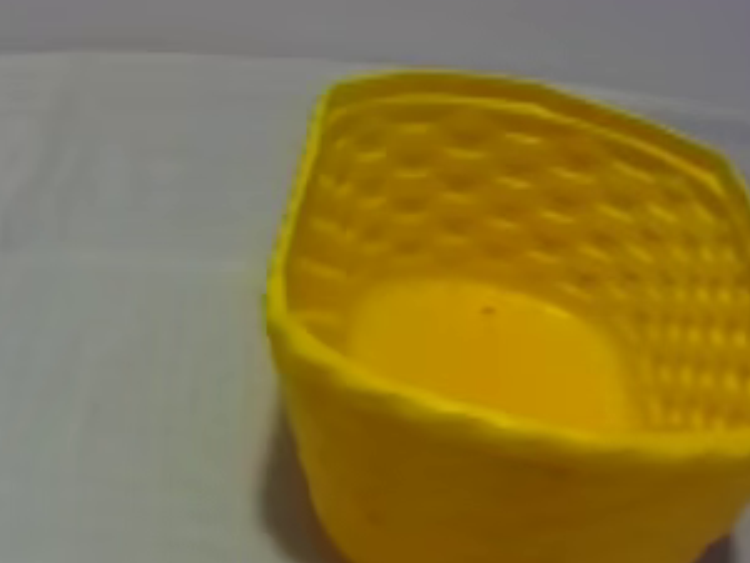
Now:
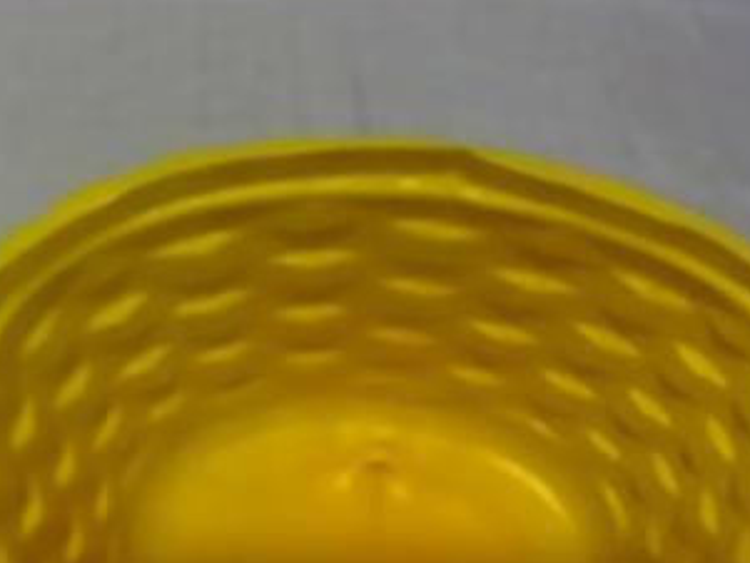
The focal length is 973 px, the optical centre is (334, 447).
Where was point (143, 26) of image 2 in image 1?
[292, 132]
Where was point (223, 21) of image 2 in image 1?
hidden
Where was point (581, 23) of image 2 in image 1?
hidden
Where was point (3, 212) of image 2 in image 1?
[217, 199]
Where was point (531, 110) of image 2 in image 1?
hidden
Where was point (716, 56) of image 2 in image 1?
hidden
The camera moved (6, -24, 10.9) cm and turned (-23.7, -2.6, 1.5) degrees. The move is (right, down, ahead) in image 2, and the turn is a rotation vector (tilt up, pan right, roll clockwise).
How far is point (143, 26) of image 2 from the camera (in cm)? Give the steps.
In image 1: (292, 132)
Lens distortion: too large to triangulate
Estimated depth ≈ 32.4 cm
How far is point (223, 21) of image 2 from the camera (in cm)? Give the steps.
In image 1: hidden, so can't triangulate
Estimated depth ≈ 32.8 cm
